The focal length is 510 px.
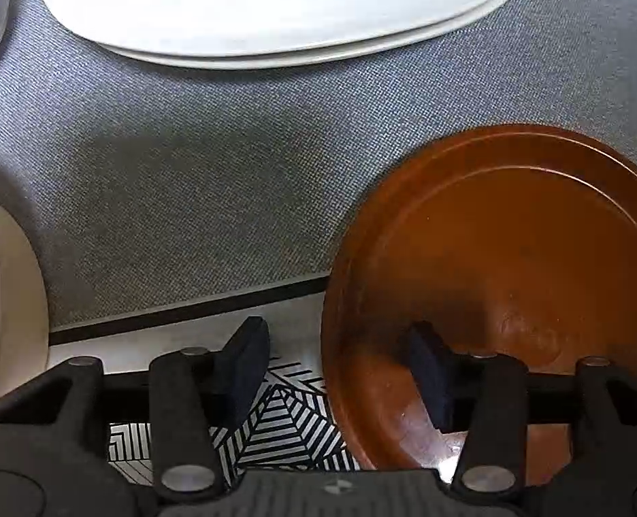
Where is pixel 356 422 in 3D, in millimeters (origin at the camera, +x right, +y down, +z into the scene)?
(12, 54, 161)

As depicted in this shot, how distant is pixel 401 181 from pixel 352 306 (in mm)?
46

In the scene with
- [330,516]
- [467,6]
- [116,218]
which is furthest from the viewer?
[116,218]

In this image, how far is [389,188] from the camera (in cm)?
17.4

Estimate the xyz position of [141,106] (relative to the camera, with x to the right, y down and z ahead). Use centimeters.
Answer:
(-7.2, -6.0, 19.2)

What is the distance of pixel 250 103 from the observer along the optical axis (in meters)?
0.192

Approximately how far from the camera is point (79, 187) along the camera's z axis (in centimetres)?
18.7

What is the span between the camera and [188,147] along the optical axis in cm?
18.9

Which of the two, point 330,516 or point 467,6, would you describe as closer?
point 330,516

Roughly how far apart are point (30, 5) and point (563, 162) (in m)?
0.251

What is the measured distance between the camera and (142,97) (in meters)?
0.192

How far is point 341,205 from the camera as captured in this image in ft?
0.605

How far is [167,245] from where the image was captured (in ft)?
0.602

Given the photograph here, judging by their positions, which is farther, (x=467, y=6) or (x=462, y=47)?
(x=462, y=47)

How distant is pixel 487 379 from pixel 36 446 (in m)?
0.080

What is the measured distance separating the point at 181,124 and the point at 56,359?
4.14 inches

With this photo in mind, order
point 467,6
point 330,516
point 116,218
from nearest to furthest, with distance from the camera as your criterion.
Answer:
point 330,516 → point 467,6 → point 116,218

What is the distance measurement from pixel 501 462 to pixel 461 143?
13.0cm

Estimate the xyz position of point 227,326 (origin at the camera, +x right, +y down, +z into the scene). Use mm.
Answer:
(-32, 24, 178)

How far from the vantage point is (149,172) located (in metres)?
0.188

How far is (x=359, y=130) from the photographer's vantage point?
19.0cm

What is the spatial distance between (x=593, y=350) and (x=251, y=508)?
0.158 metres
